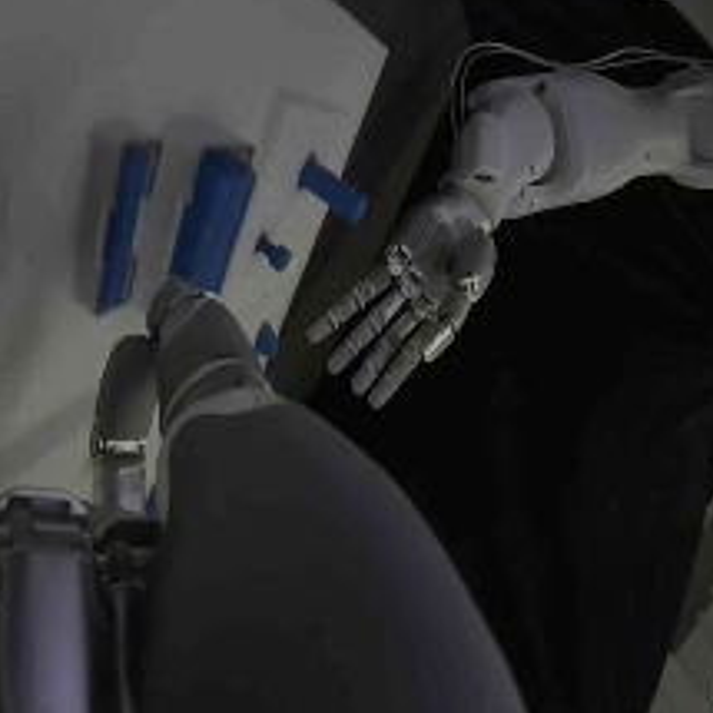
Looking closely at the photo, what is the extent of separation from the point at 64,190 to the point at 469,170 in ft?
1.334

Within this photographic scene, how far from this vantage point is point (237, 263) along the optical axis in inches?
10.01

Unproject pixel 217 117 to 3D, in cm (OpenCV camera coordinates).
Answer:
(-5.4, -8.4, 17.9)

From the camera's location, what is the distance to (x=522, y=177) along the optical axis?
47.6 cm

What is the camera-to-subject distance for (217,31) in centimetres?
15.5

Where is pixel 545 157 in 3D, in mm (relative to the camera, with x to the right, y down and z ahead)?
(218, -177, 492)

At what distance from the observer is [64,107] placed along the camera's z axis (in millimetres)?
105

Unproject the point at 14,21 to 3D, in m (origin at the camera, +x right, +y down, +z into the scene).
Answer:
(-0.074, -0.072, 0.079)

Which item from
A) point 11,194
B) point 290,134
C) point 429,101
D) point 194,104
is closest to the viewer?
point 11,194

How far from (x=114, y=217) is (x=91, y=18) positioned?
0.056 meters

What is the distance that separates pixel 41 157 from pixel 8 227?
20 millimetres

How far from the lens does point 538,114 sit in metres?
0.493

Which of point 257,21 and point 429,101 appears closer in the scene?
point 257,21

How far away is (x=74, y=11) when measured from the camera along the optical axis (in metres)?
0.094

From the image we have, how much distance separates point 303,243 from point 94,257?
0.728 feet

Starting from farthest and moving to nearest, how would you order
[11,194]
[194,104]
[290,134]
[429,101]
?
[429,101], [290,134], [194,104], [11,194]

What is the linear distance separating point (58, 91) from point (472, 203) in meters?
0.406

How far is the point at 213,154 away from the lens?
0.178 meters

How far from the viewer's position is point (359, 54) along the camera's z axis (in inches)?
11.60

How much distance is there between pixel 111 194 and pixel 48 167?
0.104 ft

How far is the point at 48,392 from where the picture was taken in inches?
5.83

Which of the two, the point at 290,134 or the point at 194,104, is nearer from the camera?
the point at 194,104
